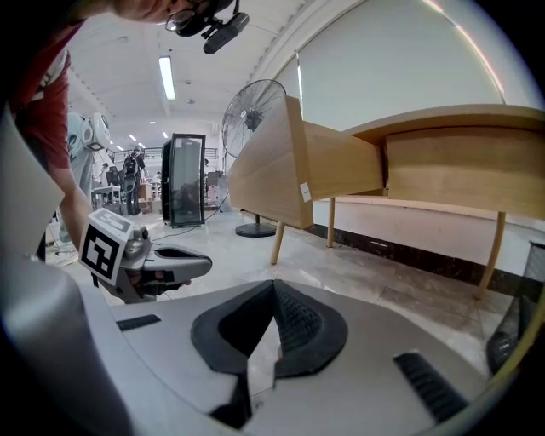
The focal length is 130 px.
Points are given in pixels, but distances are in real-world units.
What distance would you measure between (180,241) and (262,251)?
0.663 m

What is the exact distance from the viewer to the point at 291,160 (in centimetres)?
10.2

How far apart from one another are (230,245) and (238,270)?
0.327 metres

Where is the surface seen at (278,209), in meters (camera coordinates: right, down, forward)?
(0.005, -0.006, 0.136)

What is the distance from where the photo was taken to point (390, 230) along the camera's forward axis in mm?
542

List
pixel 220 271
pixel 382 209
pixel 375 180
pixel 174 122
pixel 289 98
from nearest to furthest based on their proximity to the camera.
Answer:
pixel 289 98, pixel 375 180, pixel 220 271, pixel 382 209, pixel 174 122

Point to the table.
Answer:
(460,163)

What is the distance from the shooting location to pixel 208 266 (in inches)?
6.77

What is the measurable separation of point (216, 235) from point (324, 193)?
1.090 meters

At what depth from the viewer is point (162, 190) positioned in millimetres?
1348

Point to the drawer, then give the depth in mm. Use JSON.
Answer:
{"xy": [289, 166], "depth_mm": 105}

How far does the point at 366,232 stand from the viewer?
666mm

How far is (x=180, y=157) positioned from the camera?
1.175 meters

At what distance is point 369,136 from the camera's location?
184 millimetres

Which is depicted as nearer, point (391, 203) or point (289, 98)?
point (289, 98)

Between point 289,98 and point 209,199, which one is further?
point 209,199

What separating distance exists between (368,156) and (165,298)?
0.643m

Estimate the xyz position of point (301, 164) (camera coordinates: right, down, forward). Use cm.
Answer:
(2.2, -4.2, 10.2)

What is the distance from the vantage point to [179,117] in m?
2.622
